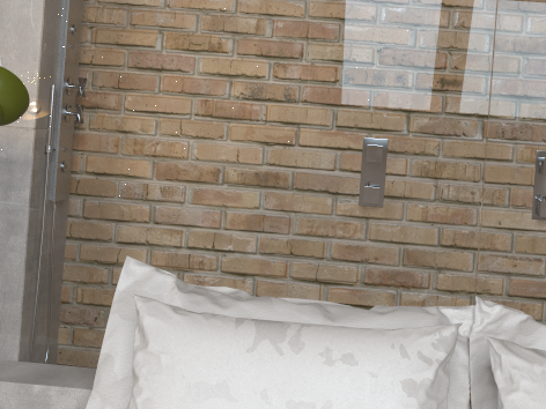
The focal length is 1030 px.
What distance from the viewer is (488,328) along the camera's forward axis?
2.45 metres

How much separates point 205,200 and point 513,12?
94 centimetres

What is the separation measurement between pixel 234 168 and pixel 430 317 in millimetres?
656

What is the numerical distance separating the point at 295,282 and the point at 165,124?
540 mm

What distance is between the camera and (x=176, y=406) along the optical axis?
7.04 ft

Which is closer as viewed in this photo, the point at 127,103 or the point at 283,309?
the point at 283,309

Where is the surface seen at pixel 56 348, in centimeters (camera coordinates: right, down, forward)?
(-58, 38, 280)

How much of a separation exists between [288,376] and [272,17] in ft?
3.25

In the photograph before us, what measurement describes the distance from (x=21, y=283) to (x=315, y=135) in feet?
2.89

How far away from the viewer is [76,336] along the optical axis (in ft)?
9.15

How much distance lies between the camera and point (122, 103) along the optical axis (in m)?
2.73

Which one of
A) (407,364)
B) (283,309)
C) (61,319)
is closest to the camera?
(407,364)

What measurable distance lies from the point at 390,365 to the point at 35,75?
4.13 feet

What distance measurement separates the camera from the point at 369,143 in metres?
2.67

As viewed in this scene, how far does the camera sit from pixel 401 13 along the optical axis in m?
2.64

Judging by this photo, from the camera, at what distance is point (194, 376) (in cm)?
217

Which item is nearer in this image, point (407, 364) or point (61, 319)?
point (407, 364)

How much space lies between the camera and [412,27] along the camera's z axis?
263cm

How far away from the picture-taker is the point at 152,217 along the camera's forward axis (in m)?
2.75

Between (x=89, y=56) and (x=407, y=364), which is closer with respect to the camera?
(x=407, y=364)

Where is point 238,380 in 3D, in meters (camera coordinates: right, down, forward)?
(-0.07, 0.36, 2.16)

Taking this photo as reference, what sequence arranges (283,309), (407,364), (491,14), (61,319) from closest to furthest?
(407,364) < (283,309) < (491,14) < (61,319)

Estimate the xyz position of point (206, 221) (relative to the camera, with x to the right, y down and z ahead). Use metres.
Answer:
(-0.17, 0.04, 2.73)
